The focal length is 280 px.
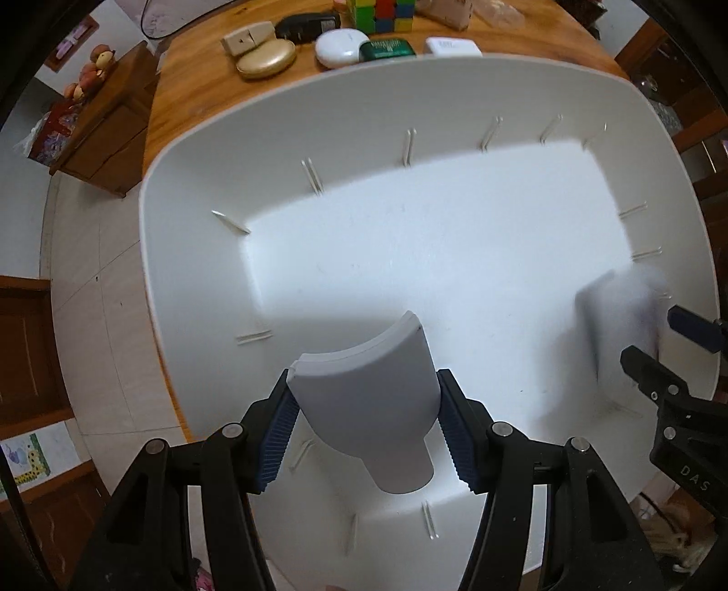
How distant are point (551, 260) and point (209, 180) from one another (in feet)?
0.671

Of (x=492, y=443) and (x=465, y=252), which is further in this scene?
(x=465, y=252)

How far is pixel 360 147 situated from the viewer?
0.424 feet

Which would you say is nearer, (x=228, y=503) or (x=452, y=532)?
(x=228, y=503)

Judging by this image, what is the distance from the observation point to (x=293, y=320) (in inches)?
6.22

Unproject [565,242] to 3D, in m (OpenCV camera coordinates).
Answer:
(0.138, -0.043, 0.154)

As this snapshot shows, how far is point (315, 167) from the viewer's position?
0.135 m

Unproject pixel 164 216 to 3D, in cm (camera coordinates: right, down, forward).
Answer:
(-8.5, -3.7, 9.1)

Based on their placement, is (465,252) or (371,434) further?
(465,252)

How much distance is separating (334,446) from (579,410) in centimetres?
18.0

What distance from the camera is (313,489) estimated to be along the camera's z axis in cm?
14.0

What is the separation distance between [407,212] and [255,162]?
0.295 ft

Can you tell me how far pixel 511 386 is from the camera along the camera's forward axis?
153 mm

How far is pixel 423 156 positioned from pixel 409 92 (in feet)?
0.192

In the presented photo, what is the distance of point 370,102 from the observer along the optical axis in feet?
0.321

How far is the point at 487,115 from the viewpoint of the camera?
121 mm

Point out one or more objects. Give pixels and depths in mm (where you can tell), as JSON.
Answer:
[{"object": "blurred box", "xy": [624, 328]}, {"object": "large white bin", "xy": [318, 91], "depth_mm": 83}, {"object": "gold compact", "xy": [266, 62]}, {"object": "white box", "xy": [452, 46]}, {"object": "white round case", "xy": [341, 47]}, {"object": "green tin", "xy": [387, 47]}]

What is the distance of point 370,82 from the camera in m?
0.086
